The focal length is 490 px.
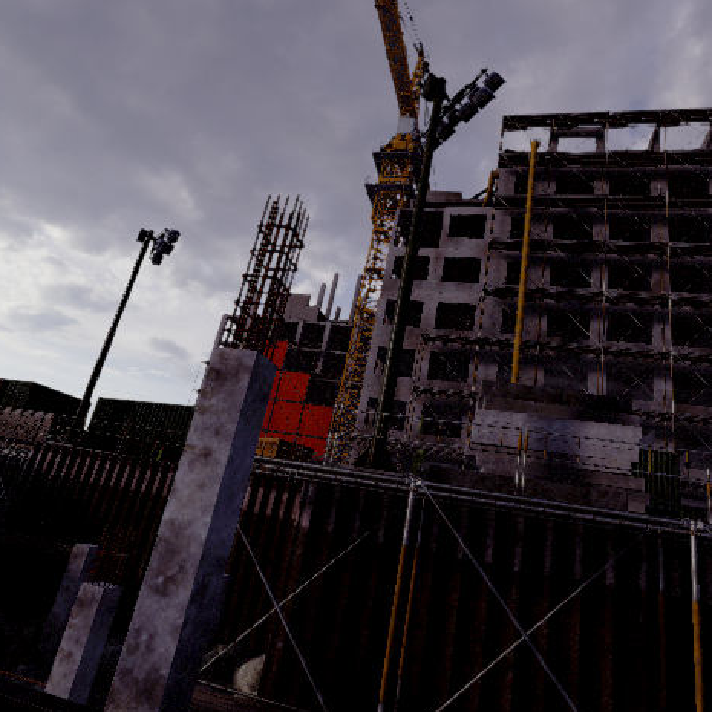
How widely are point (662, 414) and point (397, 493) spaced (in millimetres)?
26480

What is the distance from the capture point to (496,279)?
36484 millimetres

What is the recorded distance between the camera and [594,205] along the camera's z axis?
3597 cm

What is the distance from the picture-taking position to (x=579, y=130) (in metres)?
39.3

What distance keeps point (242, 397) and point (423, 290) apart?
108 feet

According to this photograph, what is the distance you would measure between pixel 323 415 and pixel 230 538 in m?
54.4

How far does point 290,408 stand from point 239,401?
56.3 m

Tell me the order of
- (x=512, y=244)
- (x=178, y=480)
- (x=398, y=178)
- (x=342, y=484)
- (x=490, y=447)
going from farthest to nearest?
(x=398, y=178), (x=512, y=244), (x=490, y=447), (x=342, y=484), (x=178, y=480)

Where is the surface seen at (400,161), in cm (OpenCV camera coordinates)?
(534, -2320, 5804)

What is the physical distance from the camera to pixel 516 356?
1239 inches

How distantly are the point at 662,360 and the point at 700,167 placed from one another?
16.3 meters

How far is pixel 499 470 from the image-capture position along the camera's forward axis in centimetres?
1218

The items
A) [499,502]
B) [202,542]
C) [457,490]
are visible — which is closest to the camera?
[202,542]

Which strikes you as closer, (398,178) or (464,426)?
(464,426)

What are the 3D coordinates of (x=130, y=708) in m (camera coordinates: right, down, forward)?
(-2.23, 3.51, 5.05)

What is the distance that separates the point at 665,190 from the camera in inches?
1398

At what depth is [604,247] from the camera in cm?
3399

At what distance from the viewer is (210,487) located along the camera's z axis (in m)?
5.68

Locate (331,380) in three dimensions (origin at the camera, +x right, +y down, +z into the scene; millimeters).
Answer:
(-3113, 3168, 63977)

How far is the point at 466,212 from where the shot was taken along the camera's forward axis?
3932cm

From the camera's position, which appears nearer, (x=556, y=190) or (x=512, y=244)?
(x=512, y=244)

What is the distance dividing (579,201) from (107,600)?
3744cm

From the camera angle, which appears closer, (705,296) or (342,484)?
(342,484)
